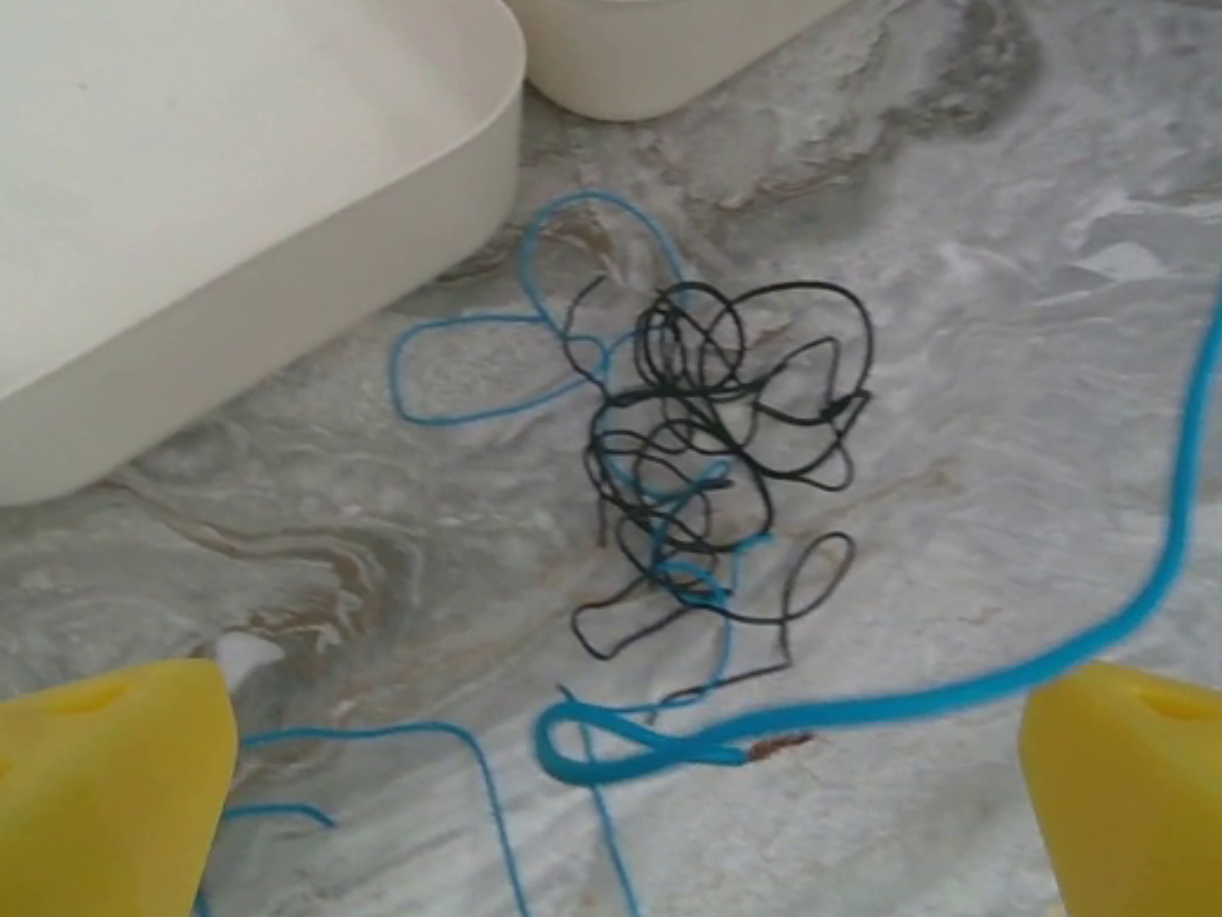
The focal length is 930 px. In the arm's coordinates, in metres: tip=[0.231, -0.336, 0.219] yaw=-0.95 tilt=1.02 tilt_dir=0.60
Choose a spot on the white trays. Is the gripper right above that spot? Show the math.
White trays: pixel (318, 320)
Spot straight below the gripper: (601, 870)
Gap right in the picture ~ -0.100 m
Gap up in the picture ~ 0.165 m
Picture right, in the arm's axes = (cos(yaw), sin(yaw)) = (cos(-0.95), sin(-0.95)) = (0.582, -0.813)
Picture up, in the arm's axes = (-sin(yaw), cos(yaw)) = (0.813, 0.582)
Move = gap right * picture right + gap up * picture up = -0.100 * (0.582, -0.813) + 0.165 * (0.813, 0.582) = (0.076, 0.177) m
Goal = tip + move = (0.231, -0.336) + (0.076, 0.177) = (0.307, -0.159) m
Length of the move = sqrt(0.076**2 + 0.177**2) = 0.193 m
Lined up (within 0.02 m)? 0.193 >= 0.02, so no
